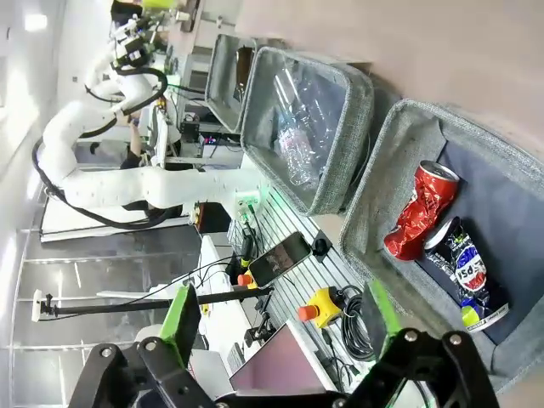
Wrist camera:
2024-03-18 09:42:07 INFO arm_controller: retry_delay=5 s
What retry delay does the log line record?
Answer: The log line records a retry delay of 5 s.
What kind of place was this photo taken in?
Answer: A robotics lab or workshop
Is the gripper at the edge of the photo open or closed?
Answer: The gripper is open.
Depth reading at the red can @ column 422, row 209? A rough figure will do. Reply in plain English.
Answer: Seen from the camera, the red can @ column 422, row 209 lies at a depth of 334 millimeters.
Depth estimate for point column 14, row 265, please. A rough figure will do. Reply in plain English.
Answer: The scene depth at point column 14, row 265 is 2652 millimeters.
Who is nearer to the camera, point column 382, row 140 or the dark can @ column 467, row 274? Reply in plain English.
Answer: For point column 382, row 140 versus the dark can @ column 467, row 274, closer to the camera is the dark can @ column 467, row 274.
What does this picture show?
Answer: A sideways view of a robotics workspace with grey fabric bins holding crushed cans and clear plastic items, a white robot arm, and a table with a phone and cables.
